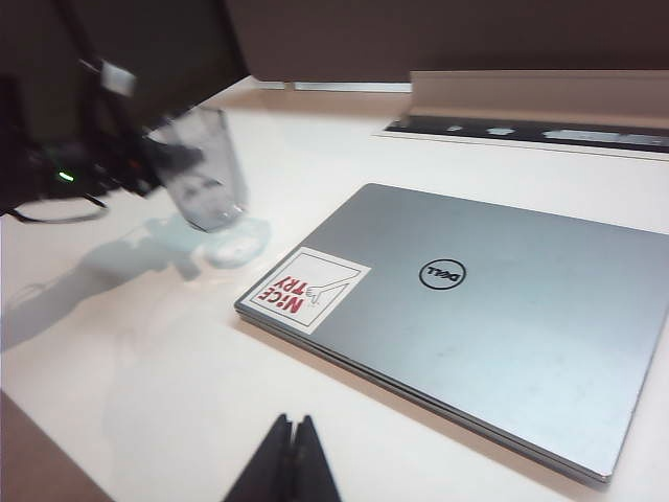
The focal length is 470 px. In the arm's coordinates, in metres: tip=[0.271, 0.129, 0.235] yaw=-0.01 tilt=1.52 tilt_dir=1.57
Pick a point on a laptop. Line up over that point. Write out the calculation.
Laptop: pixel (509, 319)
Spot straight below the gripper: below the picture
Gap right in the picture ~ 0.098 m
Gap up in the picture ~ 0.210 m
Picture right, in the arm's axes = (cos(yaw), sin(yaw)) = (cos(-0.01), sin(-0.01)) = (1.000, -0.010)
Picture up, in the arm's axes = (-sin(yaw), cos(yaw)) = (0.010, 1.000)
Move = gap right * picture right + gap up * picture up = 0.098 * (1.000, -0.010) + 0.210 * (0.010, 1.000) = (0.100, 0.209) m
Goal = tip + move = (0.271, 0.129) + (0.100, 0.209) = (0.371, 0.338) m
Length of the move = sqrt(0.100**2 + 0.209**2) = 0.232 m
Lined up before moving (within 0.02 m)? 0.232 >= 0.02, so no
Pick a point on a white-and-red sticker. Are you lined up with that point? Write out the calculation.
White-and-red sticker: pixel (315, 281)
Spot straight below the gripper: below the picture
Gap right in the picture ~ -0.058 m
Gap up in the picture ~ 0.292 m
Picture right, in the arm's axes = (cos(yaw), sin(yaw)) = (cos(-0.01), sin(-0.01)) = (1.000, -0.010)
Picture up, in the arm's axes = (-sin(yaw), cos(yaw)) = (0.010, 1.000)
Move = gap right * picture right + gap up * picture up = -0.058 * (1.000, -0.010) + 0.292 * (0.010, 1.000) = (-0.055, 0.293) m
Goal = tip + move = (0.271, 0.129) + (-0.055, 0.293) = (0.216, 0.422) m
Length of the move = sqrt((-0.055)**2 + 0.293**2) = 0.298 m
Lined up (within 0.02 m)? 0.298 >= 0.02, so no
